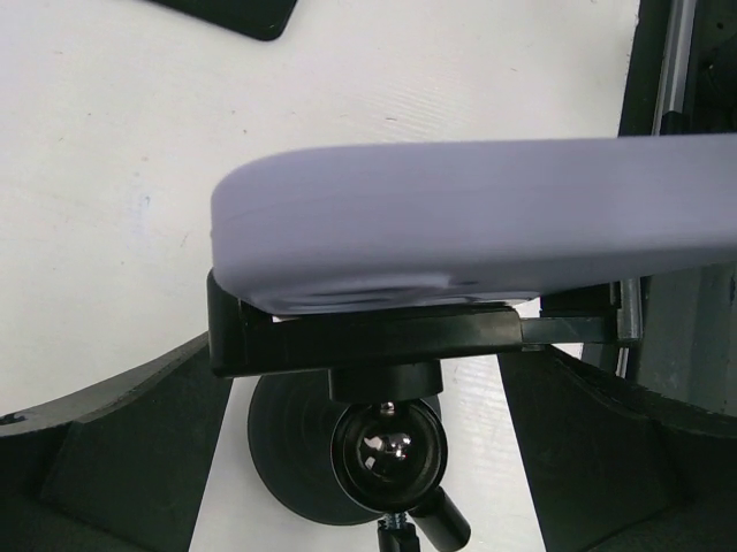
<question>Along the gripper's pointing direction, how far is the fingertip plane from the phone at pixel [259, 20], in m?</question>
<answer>0.27 meters</answer>
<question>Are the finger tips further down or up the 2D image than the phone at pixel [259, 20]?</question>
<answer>Down</answer>
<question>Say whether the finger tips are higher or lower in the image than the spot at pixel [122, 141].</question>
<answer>Lower</answer>
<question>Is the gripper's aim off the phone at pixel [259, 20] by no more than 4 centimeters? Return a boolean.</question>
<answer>False</answer>
